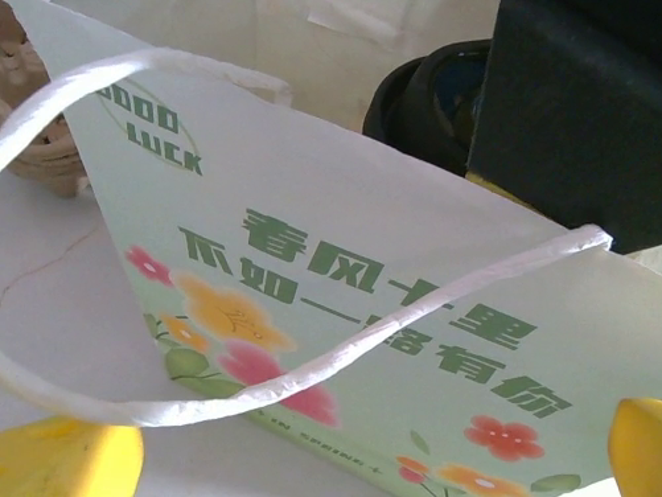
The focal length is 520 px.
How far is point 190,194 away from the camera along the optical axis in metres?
0.156

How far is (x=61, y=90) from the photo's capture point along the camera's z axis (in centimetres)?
10.5

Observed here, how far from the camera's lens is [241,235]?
0.158 metres

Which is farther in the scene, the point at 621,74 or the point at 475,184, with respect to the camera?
the point at 475,184

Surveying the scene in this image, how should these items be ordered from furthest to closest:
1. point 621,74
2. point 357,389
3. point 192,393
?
point 192,393
point 357,389
point 621,74

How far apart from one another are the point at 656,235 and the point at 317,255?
84mm

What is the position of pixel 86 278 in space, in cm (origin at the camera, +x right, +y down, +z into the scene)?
(-16.9, 2.0, 37.2)

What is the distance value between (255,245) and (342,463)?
196 mm

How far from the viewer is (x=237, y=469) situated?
311 millimetres

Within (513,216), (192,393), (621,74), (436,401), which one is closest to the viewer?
(621,74)

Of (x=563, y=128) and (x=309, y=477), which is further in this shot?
(x=309, y=477)

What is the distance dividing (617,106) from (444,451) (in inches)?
6.90

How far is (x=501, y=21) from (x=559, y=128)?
0.070ft

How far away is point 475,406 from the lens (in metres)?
0.176

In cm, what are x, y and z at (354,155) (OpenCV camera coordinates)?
(0.5, -2.0, 11.3)

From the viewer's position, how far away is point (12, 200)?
15.79 inches

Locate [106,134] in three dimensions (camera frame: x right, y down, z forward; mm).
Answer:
(-64, -33, 150)

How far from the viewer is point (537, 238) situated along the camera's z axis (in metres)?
0.105

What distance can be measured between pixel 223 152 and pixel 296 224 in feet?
0.086

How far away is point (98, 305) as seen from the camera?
36.0cm

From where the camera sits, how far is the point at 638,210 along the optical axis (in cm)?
9.1

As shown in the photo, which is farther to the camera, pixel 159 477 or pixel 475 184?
pixel 159 477

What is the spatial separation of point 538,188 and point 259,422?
264 millimetres
